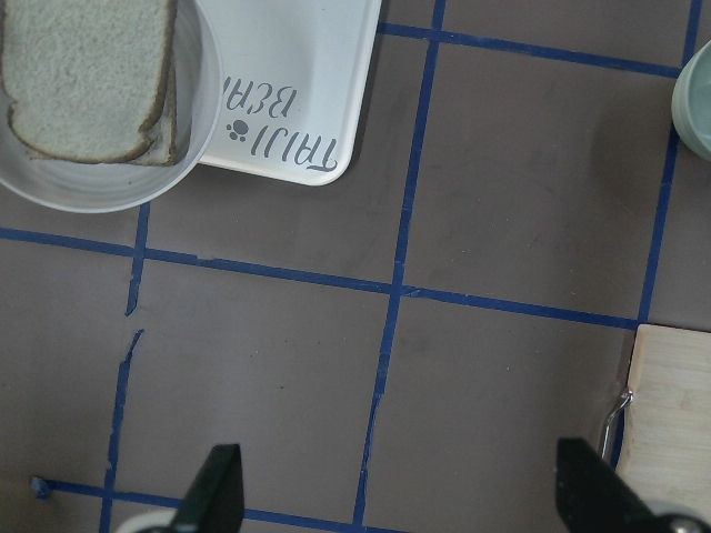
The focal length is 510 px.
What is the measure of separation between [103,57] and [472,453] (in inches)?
18.23

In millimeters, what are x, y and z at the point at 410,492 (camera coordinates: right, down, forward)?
(47, 225, 502)

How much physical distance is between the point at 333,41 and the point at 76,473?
483 millimetres

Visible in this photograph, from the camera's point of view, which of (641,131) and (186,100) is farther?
(641,131)

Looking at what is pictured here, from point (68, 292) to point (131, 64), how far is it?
23.5 centimetres

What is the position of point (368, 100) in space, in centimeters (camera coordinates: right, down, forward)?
(0.6, -15.2, 47.9)

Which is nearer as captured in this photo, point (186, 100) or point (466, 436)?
point (186, 100)

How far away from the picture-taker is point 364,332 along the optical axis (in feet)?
1.615

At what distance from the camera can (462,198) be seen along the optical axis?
485 millimetres

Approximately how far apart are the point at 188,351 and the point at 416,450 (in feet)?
0.785

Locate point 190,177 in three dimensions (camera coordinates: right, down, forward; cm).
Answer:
(-16.1, -8.1, 48.2)

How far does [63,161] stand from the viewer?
416 millimetres

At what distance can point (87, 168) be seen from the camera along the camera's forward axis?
0.422m

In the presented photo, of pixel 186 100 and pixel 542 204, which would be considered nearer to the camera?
pixel 186 100

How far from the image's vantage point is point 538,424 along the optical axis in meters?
0.498

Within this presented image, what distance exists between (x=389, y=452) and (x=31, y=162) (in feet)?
1.315

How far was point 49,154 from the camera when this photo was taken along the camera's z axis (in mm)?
377

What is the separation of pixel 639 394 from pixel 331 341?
295 millimetres

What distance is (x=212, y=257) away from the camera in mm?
486

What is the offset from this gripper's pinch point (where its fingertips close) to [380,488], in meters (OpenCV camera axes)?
(0.007, 0.160, 0.342)

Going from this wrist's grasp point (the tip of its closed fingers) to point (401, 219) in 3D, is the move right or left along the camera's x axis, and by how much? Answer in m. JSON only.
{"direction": "right", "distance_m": 0.027}

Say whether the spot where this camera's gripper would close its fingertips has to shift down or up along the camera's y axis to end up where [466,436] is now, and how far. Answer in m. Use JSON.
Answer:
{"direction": "down", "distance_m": 0.109}

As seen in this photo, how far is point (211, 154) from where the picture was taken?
480 mm

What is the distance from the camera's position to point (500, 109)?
480mm

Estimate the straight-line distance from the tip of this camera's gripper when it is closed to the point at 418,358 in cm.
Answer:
33.9
